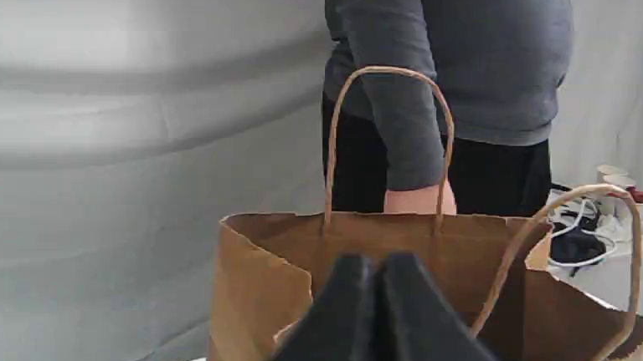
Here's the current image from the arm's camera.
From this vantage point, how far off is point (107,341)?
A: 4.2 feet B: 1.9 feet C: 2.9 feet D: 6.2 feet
A
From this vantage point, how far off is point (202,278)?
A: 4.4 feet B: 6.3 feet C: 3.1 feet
A
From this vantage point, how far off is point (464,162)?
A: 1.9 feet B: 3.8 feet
B
